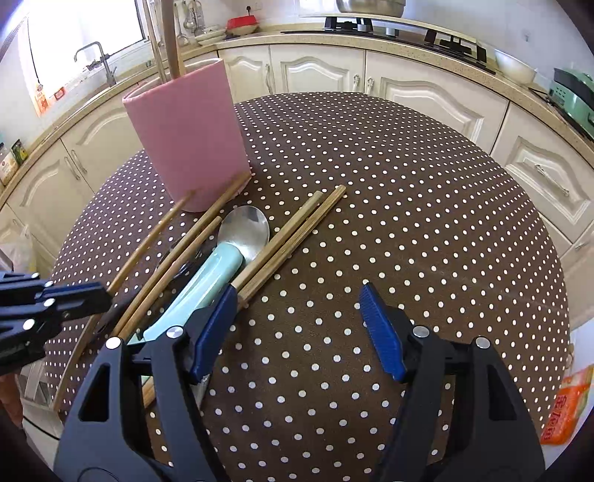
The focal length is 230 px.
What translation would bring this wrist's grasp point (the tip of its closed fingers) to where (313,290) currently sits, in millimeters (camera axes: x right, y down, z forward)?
(8, -1, 3)

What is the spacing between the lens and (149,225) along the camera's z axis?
0.578ft

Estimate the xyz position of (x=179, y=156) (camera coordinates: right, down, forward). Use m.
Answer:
(-0.082, -0.051, 0.140)

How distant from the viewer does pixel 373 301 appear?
98mm

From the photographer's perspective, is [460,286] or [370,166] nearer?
[460,286]

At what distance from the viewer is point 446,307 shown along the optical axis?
11.4cm

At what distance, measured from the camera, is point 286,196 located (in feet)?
0.59

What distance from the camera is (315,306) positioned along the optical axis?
0.13m

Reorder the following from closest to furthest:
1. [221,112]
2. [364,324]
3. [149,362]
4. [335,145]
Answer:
[149,362]
[364,324]
[221,112]
[335,145]

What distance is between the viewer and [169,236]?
0.544ft

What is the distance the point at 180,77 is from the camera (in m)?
0.10

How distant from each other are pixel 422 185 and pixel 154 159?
0.731 ft

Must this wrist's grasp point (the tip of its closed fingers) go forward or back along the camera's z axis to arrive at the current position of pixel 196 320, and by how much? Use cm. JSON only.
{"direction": "back", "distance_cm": 4.7}

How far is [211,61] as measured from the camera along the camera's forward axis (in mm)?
136

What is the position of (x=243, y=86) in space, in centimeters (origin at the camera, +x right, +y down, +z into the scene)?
(-26.0, -68.3, 91.8)

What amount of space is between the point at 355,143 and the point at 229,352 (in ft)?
0.72

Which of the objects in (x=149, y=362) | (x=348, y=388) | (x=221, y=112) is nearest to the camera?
(x=149, y=362)

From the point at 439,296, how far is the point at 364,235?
66mm

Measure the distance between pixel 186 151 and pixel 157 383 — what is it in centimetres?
13.9

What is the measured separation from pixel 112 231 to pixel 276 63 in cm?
82.7

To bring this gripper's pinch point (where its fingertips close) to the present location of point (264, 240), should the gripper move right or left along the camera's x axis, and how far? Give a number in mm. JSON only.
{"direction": "left", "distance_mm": 23}

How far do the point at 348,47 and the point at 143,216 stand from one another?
2.167ft

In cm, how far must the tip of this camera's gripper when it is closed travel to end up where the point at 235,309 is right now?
3.8

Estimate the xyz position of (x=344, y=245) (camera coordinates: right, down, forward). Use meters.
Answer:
(0.030, 0.010, 0.149)

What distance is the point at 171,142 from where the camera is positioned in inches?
5.08

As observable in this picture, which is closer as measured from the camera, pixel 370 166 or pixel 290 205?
pixel 290 205

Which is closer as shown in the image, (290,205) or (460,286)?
(460,286)
